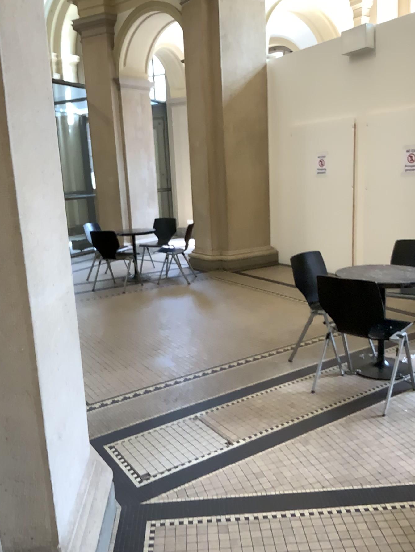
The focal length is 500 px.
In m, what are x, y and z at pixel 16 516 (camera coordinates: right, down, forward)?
(-0.61, 0.77, 1.60)

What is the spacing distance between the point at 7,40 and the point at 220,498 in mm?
2000

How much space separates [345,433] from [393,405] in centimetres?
50

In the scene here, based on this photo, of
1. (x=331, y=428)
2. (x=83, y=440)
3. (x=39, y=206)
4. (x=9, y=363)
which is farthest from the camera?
(x=331, y=428)

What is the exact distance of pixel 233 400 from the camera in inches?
128

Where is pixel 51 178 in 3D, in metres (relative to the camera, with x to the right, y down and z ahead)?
(-0.56, -0.35, 1.77)

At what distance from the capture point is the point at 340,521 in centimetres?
210

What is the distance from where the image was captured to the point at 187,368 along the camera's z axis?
12.5 feet

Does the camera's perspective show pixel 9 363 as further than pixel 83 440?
No

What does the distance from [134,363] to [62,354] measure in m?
2.19

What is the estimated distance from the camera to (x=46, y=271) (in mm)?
1666

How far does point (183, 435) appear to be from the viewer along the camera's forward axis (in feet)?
9.32

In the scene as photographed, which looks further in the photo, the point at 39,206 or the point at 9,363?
the point at 39,206

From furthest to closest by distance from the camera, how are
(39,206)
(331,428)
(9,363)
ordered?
(331,428) > (39,206) > (9,363)

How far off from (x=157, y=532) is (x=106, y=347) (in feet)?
8.06

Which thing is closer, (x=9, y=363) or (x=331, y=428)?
(x=9, y=363)

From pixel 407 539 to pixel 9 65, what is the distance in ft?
7.23

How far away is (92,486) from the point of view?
2005 mm

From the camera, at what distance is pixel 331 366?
12.1 feet

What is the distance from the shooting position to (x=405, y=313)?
3331mm

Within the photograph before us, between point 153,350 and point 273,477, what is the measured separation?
6.70ft

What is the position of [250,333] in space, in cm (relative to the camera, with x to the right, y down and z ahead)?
(39, 53, 451)

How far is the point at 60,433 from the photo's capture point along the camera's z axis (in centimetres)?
174
